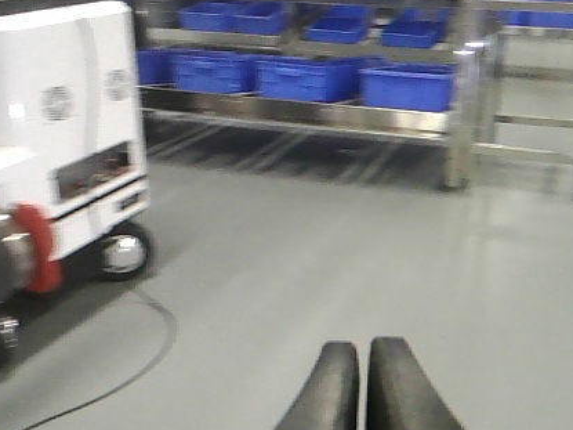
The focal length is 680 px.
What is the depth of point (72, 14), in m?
1.796
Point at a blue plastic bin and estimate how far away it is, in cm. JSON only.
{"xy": [390, 86], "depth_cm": 274.6}
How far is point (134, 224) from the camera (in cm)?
217.7
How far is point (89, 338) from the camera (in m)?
1.876
